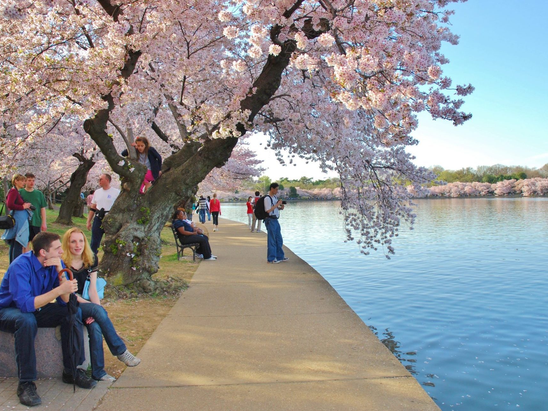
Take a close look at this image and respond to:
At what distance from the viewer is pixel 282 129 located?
11.0 metres

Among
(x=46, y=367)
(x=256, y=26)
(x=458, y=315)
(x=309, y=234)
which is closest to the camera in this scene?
(x=46, y=367)

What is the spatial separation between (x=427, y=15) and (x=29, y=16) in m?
6.34

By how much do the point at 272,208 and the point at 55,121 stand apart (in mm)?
6242

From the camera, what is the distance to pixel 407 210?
10.2 metres

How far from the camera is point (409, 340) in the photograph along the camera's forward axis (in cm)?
682

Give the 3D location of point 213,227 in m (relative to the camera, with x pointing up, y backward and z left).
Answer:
(-1.20, -26.24, 3.35)

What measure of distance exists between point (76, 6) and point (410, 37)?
5.97 m

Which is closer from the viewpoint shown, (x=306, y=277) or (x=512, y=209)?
(x=306, y=277)

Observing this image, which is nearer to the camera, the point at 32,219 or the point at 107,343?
the point at 107,343

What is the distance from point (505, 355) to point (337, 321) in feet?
7.66

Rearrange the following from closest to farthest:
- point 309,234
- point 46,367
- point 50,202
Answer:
1. point 46,367
2. point 309,234
3. point 50,202

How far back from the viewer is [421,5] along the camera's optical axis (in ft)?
20.9

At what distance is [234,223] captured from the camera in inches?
1173

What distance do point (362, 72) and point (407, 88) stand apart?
540 millimetres

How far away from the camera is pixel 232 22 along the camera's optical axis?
10.1 m

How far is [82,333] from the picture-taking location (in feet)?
13.9

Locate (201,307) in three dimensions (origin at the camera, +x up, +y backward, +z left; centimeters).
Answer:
(-150, -696, 106)

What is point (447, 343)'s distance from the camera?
6.71m

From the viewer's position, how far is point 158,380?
4.23 meters

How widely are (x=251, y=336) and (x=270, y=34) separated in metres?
4.57

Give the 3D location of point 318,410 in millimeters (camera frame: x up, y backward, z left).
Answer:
(-1549, -3553, -338)

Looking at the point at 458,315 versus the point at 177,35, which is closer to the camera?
the point at 458,315
